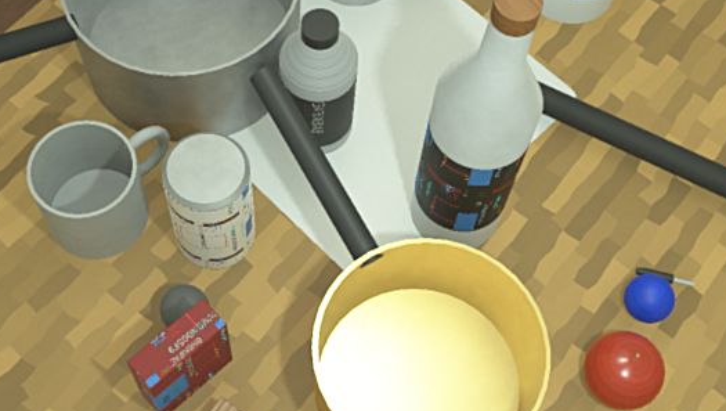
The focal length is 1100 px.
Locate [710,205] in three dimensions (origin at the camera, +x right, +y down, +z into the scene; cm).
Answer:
(29.8, 0.0, 96.3)

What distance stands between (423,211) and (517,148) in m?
0.14

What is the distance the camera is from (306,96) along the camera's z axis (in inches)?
34.46

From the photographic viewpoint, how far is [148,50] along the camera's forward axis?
0.99 meters

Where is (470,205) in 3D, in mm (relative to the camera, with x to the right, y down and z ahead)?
(82, 0, 850)

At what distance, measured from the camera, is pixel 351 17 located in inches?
40.41

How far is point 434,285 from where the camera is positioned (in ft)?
2.95

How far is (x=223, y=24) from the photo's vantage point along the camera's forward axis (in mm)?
1011

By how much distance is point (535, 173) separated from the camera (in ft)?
3.17

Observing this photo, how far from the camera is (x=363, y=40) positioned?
3.333 ft

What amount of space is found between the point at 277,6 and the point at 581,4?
27.8 centimetres

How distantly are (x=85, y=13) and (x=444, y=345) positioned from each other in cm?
43.0

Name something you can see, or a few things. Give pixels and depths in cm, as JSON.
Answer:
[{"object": "bottle", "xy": [480, 126], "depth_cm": 75.4}, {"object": "mug", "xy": [90, 183], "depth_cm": 93.4}, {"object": "ball", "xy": [649, 298], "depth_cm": 88.2}]

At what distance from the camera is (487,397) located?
875mm
